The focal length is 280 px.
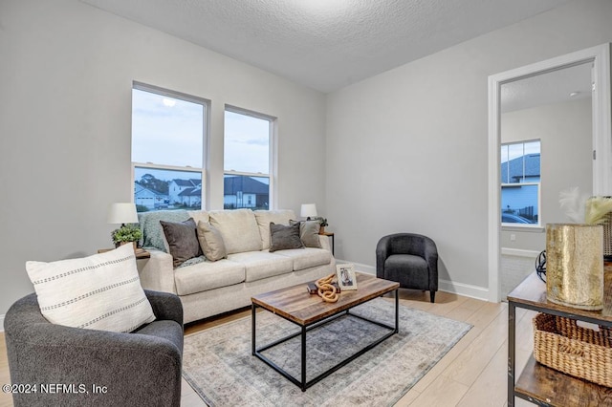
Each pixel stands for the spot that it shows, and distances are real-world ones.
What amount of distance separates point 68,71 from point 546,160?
24.8 feet

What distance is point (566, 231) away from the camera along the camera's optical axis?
3.11ft

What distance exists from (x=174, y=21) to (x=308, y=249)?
9.74 ft

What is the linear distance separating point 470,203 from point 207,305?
3135mm

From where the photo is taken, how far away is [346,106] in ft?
15.6

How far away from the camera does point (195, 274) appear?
251 cm

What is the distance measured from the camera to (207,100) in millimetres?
3670

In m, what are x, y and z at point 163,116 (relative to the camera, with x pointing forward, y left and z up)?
(3.41, 1.72, 1.06)

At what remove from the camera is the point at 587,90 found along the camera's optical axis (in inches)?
182

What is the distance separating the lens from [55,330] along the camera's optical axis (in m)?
1.03

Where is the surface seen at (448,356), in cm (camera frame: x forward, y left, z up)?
(208, -105, -113)

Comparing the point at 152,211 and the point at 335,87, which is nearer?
the point at 152,211

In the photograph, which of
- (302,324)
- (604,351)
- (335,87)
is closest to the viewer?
(604,351)

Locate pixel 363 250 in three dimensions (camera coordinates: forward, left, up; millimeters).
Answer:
(4477, -915, -749)

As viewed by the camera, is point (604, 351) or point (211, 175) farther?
point (211, 175)

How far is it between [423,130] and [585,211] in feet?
9.84

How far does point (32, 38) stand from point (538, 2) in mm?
4679

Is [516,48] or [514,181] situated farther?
[514,181]

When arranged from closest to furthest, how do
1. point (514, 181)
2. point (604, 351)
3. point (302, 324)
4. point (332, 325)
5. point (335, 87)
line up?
point (604, 351), point (302, 324), point (332, 325), point (335, 87), point (514, 181)

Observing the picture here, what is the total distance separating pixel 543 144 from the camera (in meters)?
5.56

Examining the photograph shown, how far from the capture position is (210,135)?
145 inches

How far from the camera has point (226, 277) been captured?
2684mm

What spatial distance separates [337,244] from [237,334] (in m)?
2.73
